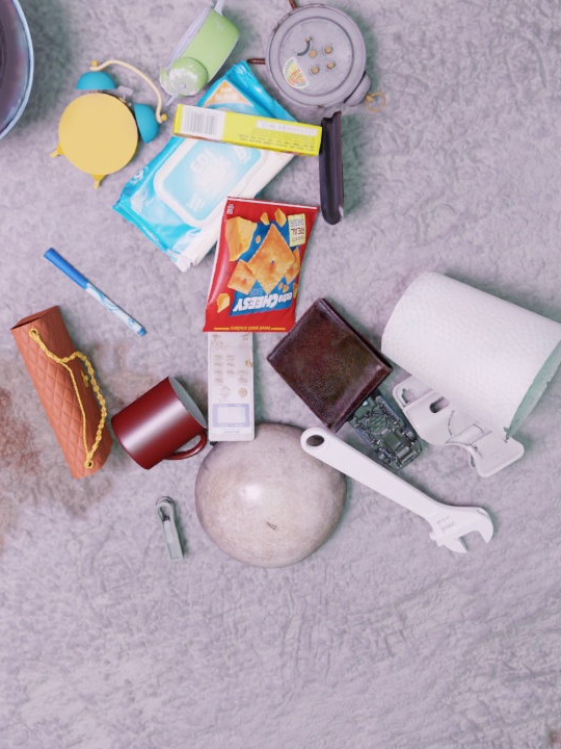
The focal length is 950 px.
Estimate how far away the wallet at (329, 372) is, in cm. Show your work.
Edge pixels: (291, 329), (364, 400)
Physical span across the view ≈ 11.4 cm
Apparent span = √((364 − 291)² + (400 − 329)²) = 102 px
Depth = focal length × physical span / apparent span = 950 × 11.4 / 102 = 106.2 cm
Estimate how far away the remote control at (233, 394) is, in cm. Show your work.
Edge pixels: (231, 333), (230, 440)
Physical span across the view ≈ 12.1 cm
Apparent span = √((231 − 230)² + (440 − 333)²) = 107 px
Depth = focal length × physical span / apparent span = 950 × 12.1 / 107 = 107.4 cm
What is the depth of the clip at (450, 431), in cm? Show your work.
Edge pixels: (392, 389), (511, 465)
Physical span across the view ≈ 16.0 cm
Apparent span = √((511 − 392)² + (465 − 389)²) = 141 px
Depth = focal length × physical span / apparent span = 950 × 16.0 / 141 = 107.8 cm
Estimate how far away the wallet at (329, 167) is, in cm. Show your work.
Edge pixels: (329, 116), (332, 225)
Physical span across the view ≈ 11.5 cm
Apparent span = √((332 − 329)² + (225 − 116)²) = 109 px
Depth = focal length × physical span / apparent span = 950 × 11.5 / 109 = 100.2 cm
